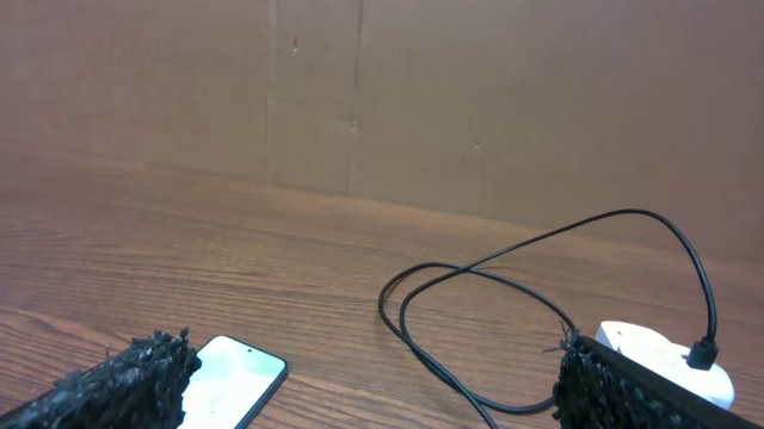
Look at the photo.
In the frame, the white plug relative to the phone is on the right.
best vertical move in the frame to get away from the white plug: up
